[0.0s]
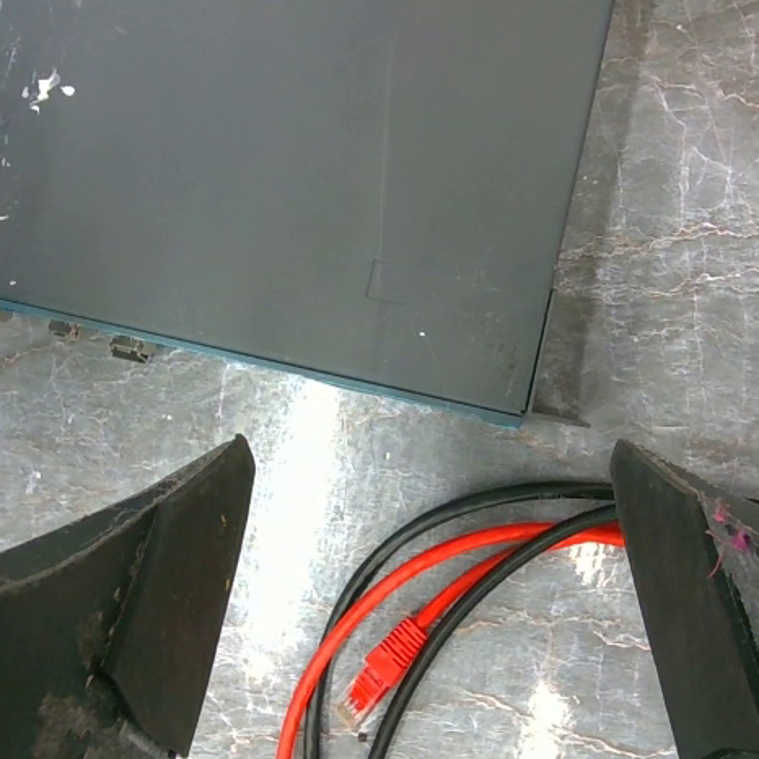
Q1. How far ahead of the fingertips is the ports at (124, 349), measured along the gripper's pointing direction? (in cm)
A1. approximately 8.2 cm

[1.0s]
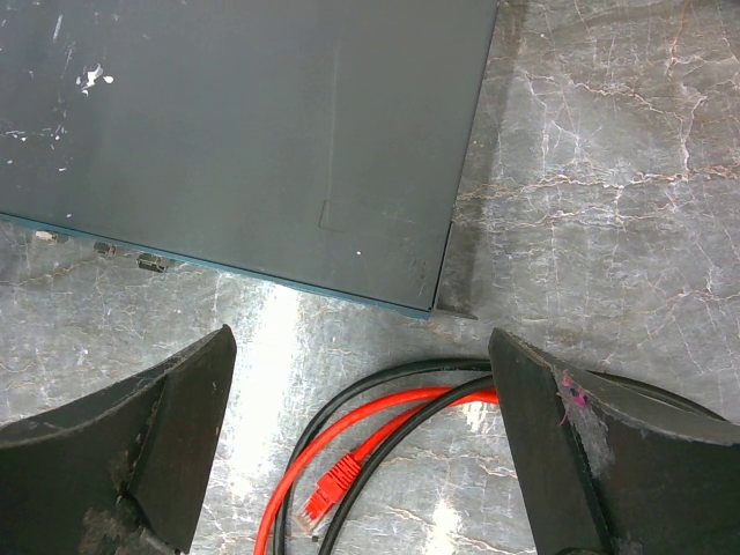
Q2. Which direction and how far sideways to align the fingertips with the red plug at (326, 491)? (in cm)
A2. left: 1.9 cm

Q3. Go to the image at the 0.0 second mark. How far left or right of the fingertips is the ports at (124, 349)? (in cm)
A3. left: 11.7 cm

